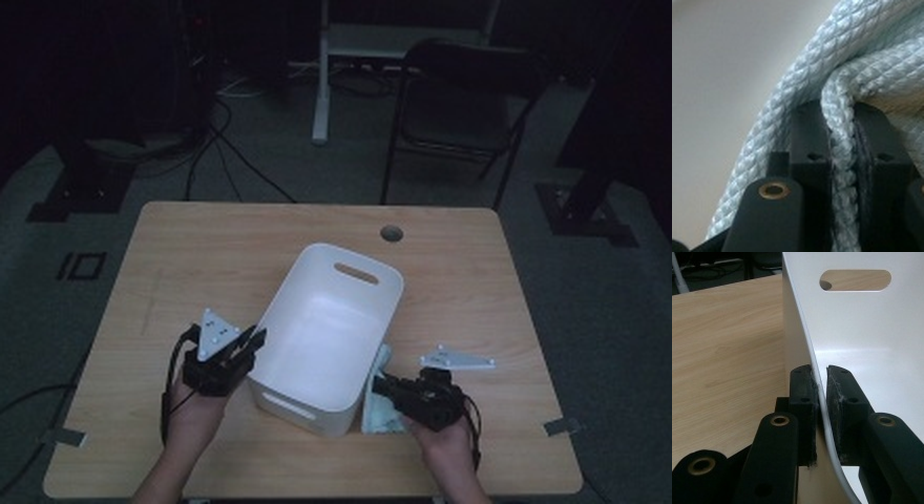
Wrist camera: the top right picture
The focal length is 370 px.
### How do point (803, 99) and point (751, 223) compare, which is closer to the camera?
Point (751, 223)

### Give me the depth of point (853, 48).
Approx. 95 millimeters

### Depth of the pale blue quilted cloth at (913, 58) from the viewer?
Approx. 96 millimeters

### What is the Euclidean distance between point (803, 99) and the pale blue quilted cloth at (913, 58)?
Approx. 30 millimeters

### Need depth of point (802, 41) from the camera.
Approx. 98 millimeters

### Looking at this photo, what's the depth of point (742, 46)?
Approx. 95 millimeters

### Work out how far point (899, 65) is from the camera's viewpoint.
Approx. 96 millimeters

